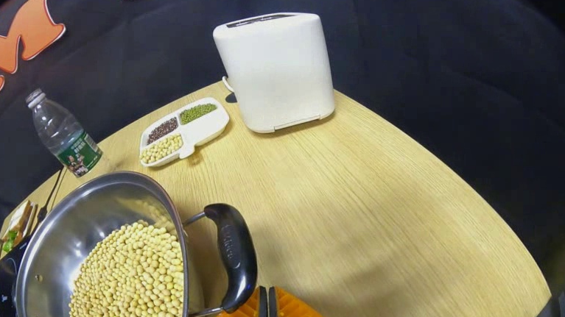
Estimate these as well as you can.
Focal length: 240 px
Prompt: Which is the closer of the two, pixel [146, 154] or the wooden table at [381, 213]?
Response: The wooden table at [381, 213]

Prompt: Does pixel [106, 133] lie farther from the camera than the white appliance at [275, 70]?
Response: Yes

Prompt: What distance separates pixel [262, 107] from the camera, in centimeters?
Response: 26.7 centimeters

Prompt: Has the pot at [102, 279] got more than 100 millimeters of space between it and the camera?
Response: Yes

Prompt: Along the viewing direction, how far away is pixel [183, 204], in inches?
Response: 9.4 inches

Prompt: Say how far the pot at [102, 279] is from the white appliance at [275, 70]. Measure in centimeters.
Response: 32.1 centimeters

